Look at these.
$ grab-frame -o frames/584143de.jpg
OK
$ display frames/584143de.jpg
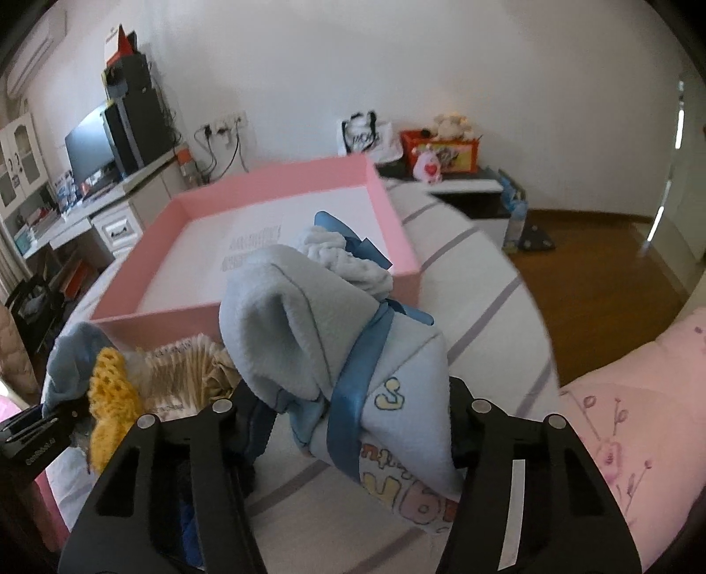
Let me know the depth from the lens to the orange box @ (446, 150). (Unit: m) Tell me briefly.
Estimated at 1.000 meters.
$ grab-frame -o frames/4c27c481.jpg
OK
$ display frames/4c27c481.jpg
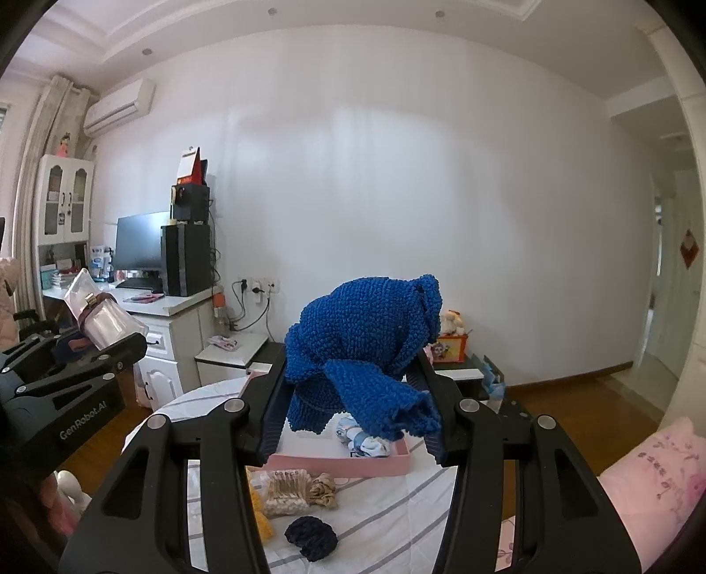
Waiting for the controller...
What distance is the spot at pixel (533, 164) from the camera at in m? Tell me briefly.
About 1.335 meters from the camera.
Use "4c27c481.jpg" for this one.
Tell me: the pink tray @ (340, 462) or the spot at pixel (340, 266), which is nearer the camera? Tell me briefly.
the pink tray @ (340, 462)
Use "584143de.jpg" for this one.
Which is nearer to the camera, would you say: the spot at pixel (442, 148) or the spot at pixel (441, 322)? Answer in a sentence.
The nearer one is the spot at pixel (441, 322).
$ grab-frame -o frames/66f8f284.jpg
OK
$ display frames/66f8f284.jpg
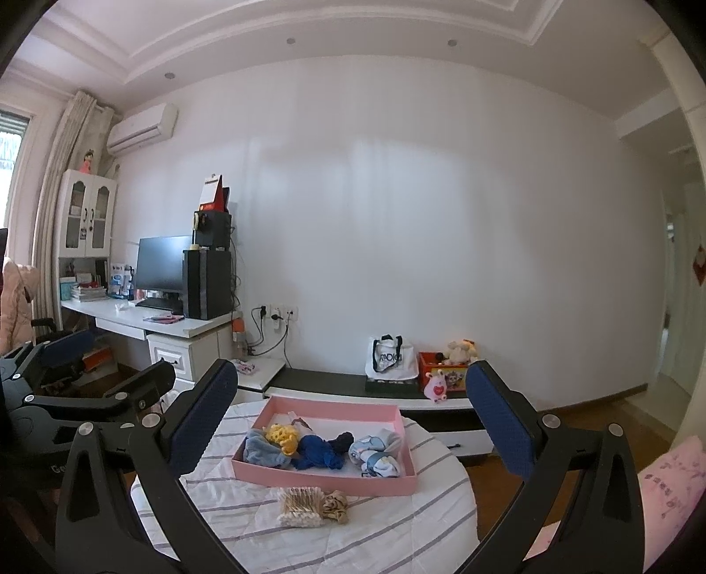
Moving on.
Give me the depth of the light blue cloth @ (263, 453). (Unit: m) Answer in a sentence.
That's 0.364 meters.
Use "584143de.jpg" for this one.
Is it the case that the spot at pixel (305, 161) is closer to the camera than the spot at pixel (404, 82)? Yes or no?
yes
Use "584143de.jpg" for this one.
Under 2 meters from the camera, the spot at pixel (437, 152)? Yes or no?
yes
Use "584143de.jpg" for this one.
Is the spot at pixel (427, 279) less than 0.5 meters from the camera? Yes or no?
yes
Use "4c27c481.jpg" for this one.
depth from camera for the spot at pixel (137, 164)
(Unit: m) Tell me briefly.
Roughly 1.369 meters from the viewpoint.
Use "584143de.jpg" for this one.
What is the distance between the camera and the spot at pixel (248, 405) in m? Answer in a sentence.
The spot at pixel (248, 405) sits about 0.078 meters away.
